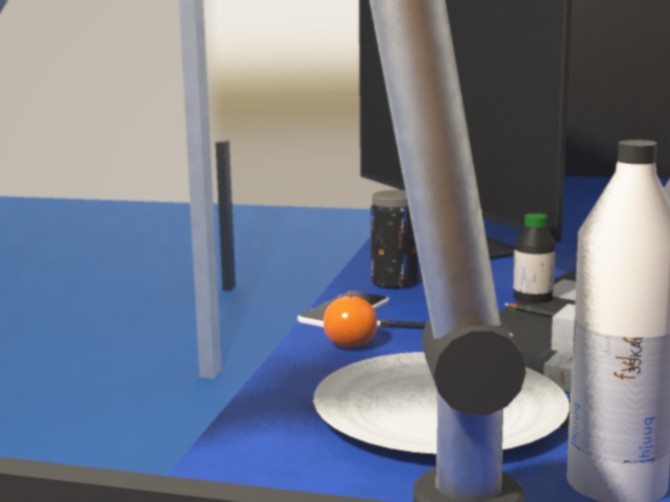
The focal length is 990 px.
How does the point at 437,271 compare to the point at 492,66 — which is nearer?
the point at 437,271

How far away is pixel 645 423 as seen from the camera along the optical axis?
856 millimetres

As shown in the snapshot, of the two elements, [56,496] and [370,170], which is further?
[370,170]

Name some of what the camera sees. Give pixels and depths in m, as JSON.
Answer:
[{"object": "bottle", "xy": [626, 336], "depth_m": 0.837}, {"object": "jar", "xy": [393, 242], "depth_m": 1.477}]

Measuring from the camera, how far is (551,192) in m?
1.45

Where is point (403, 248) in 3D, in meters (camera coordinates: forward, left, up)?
(1.482, -0.102, 0.004)

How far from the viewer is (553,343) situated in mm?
1241

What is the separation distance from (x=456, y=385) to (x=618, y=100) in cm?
166.6

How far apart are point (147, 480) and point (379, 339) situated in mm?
713

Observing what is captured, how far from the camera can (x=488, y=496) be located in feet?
2.67

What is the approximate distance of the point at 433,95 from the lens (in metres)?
0.73

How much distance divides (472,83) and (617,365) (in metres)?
0.83

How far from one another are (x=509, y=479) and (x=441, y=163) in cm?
29.0

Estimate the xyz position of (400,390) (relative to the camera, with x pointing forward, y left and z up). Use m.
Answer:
(1.115, -0.073, -0.156)

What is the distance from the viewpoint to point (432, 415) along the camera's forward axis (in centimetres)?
104.9

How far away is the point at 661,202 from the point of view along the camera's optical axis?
829 mm

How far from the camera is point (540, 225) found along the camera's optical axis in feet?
4.62

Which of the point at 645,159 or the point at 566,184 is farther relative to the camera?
the point at 566,184
